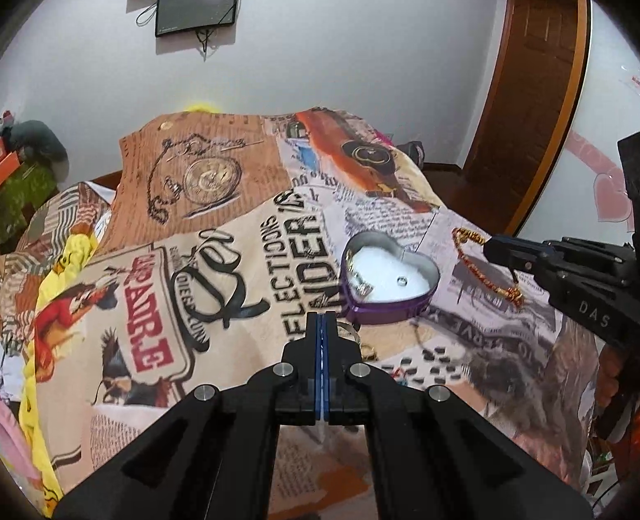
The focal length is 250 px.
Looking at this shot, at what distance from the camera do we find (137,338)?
0.18 metres

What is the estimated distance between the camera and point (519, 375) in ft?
0.50

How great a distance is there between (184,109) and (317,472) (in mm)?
1454

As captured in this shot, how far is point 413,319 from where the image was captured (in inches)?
8.84

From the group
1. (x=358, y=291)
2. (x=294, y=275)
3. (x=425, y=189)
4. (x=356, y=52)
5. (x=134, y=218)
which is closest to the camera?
(x=358, y=291)

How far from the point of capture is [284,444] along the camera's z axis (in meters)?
0.13

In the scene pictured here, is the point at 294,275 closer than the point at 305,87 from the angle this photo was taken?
Yes

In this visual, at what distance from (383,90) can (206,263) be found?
1561 mm

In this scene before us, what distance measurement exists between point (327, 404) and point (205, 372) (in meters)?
0.15

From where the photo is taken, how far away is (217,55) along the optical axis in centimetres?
86.4

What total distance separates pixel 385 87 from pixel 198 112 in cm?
121.4

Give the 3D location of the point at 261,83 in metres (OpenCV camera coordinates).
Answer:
(-0.311, -0.921, 1.063)

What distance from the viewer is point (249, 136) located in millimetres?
538

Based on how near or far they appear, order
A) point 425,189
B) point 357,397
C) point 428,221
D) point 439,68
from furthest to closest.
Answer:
point 439,68 > point 425,189 > point 428,221 > point 357,397

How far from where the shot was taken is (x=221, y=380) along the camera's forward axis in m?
0.17

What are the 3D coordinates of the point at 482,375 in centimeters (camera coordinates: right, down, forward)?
(14.2, 10.2, 17.2)

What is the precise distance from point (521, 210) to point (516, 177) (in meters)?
0.74

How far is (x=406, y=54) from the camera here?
1.11 meters

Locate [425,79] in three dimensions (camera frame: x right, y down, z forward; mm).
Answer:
(703, -1207, 1275)

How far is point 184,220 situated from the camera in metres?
0.42

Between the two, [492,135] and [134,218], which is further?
[492,135]

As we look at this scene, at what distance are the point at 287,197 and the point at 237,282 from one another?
0.20m

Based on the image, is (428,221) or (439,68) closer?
(428,221)
